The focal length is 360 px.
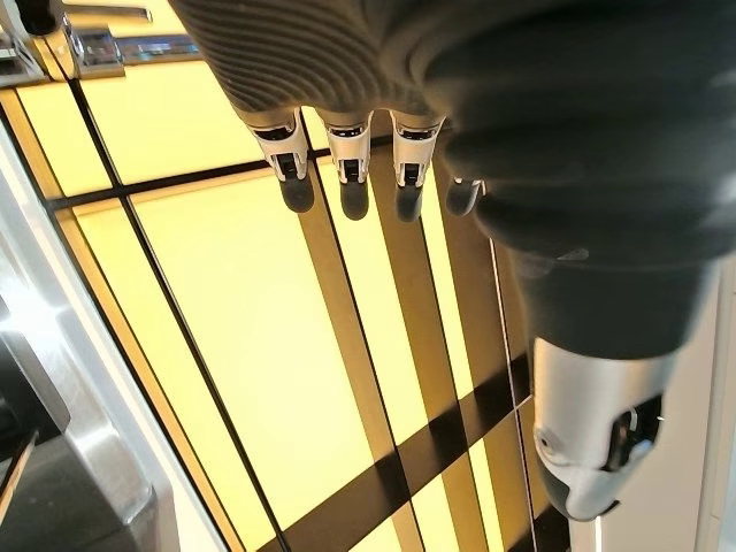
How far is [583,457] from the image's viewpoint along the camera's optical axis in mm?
61

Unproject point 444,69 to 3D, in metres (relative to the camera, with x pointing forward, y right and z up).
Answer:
(0.043, 0.008, 0.027)

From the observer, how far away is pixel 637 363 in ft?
0.164

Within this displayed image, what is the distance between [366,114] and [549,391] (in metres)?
0.063

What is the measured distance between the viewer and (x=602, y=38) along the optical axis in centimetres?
3.3

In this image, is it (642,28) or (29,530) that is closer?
(642,28)

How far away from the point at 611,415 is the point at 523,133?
0.044 metres

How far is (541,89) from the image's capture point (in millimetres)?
39

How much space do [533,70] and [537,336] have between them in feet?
0.119

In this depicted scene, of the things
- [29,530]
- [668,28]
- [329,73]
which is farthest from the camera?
[29,530]

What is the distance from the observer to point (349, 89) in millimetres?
61

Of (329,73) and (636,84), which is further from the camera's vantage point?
(329,73)

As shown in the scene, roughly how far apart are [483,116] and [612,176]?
16 millimetres

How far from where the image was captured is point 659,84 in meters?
0.036

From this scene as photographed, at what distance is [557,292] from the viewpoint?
0.050 meters

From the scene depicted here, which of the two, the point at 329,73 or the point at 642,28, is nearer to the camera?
the point at 642,28

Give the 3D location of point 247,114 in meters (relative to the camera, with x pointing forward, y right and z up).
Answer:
(0.073, -0.026, 0.037)

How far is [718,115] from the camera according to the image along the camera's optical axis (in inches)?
1.41

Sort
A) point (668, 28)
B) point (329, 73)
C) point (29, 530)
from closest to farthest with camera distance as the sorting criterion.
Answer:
point (668, 28) → point (329, 73) → point (29, 530)

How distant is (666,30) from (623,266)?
0.024 m

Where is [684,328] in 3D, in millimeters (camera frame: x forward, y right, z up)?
(47, 40, -4)

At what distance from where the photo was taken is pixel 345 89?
2.40 inches
